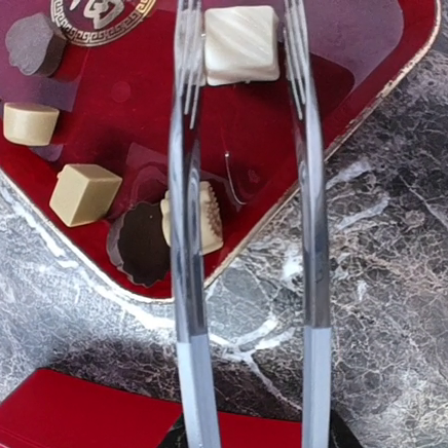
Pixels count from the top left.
To get the tan cube at (85,193) out of the picture by the shortest sideways route, do I slide it left or right? Answer: left
If you ran np.fliplr on the photo, which side would the dark red tray at (370,62) appear on, left or right? Answer: left
With the camera's leftward direction counted as positive, is the sideways correction the gripper needs to line up with the tan cube at (85,193) positive or negative? Answer: positive
